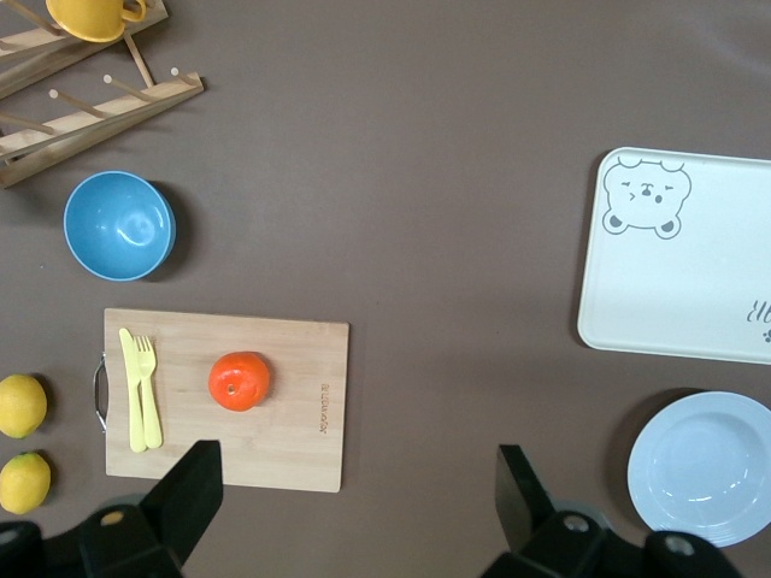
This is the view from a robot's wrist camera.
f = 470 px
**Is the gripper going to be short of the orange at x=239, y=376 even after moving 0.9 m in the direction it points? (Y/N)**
N

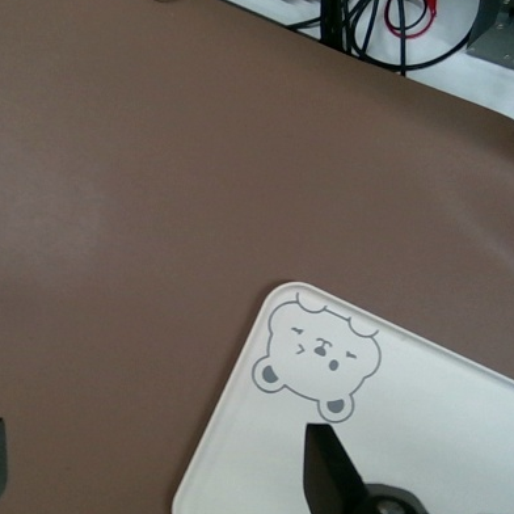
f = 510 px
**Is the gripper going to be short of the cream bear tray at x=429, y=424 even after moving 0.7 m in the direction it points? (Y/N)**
N

